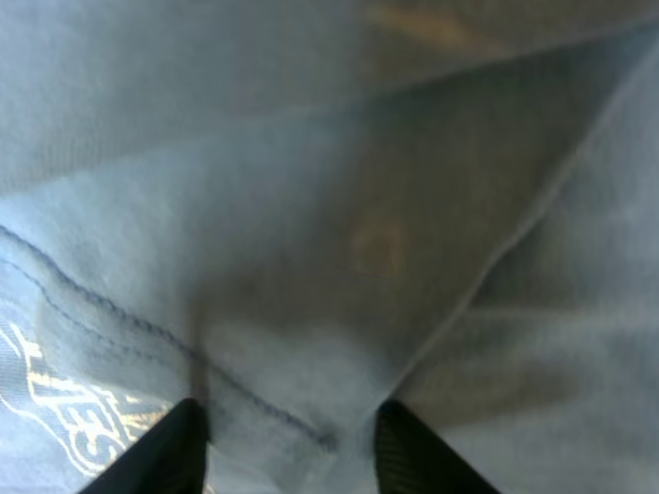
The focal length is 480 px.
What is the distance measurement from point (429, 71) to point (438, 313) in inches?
1.61

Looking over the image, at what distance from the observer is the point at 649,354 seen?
86 mm

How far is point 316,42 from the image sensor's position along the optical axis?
72 millimetres

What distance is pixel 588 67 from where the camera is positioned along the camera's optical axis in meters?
0.07

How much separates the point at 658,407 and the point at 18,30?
0.13m

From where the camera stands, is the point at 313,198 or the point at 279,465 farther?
the point at 279,465

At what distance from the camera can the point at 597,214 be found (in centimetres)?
7.8

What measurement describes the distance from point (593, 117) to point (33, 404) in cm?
12.8

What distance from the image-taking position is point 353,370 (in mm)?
94

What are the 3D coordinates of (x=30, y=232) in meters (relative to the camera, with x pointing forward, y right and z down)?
(0.091, -0.060, -0.003)

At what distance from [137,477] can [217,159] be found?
0.05m

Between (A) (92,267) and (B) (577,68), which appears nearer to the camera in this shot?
(B) (577,68)

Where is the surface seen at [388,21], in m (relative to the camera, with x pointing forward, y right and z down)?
(0.070, 0.008, -0.033)

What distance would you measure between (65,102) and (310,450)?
3.33 inches

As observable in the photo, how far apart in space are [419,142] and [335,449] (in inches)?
2.62

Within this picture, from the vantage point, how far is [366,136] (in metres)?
0.08

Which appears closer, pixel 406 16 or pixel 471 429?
pixel 406 16

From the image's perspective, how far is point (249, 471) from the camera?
108mm

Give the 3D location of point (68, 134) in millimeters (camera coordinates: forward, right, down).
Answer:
(82, -47, -20)

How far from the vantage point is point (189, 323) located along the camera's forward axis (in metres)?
0.10

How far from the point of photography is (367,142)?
0.08 meters
